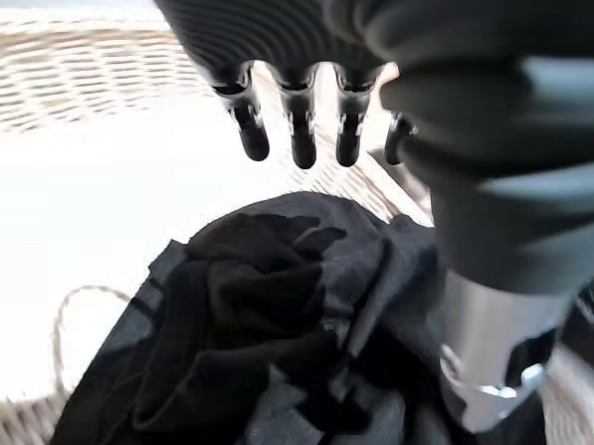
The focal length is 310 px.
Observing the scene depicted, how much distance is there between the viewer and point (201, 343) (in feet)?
0.480

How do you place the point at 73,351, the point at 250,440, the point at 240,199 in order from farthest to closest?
1. the point at 240,199
2. the point at 73,351
3. the point at 250,440

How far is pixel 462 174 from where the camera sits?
5.6 cm

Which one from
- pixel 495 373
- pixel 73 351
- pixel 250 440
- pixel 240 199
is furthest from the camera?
pixel 240 199

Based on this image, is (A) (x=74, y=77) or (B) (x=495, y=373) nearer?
(B) (x=495, y=373)

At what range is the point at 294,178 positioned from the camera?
293 millimetres

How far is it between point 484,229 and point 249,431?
109mm

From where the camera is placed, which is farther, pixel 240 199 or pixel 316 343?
pixel 240 199

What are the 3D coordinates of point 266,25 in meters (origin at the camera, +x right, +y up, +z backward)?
(-0.007, 0.044, -0.073)

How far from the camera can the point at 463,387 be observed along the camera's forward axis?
0.085 metres

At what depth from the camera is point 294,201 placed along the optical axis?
0.716 feet

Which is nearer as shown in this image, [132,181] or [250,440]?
[250,440]

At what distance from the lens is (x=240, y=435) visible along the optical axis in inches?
4.46

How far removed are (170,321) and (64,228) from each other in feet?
0.383

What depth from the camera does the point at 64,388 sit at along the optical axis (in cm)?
17.8

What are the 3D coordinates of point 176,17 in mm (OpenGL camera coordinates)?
(-27, 46, -75)

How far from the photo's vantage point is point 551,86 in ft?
0.138

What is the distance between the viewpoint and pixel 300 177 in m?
0.293

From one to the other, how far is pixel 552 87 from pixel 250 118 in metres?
0.121

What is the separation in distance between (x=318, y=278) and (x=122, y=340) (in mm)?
110

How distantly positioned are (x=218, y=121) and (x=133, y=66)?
7.8 cm

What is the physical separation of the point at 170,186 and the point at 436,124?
236 millimetres

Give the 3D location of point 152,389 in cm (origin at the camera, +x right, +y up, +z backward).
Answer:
(-6.3, -7.4, -13.4)
